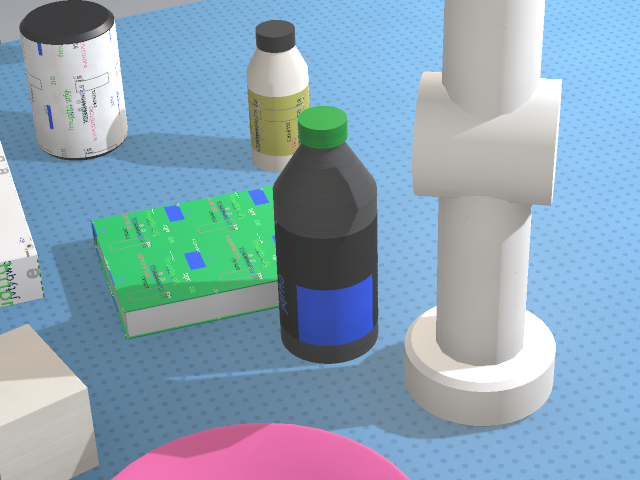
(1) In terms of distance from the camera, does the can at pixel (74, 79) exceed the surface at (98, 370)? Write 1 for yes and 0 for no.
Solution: 1
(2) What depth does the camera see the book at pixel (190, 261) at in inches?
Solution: 40.0
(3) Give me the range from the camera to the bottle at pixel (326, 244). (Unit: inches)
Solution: 35.5
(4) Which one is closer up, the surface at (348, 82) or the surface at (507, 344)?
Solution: surface at (507, 344)
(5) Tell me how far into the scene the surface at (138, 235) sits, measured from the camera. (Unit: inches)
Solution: 41.1
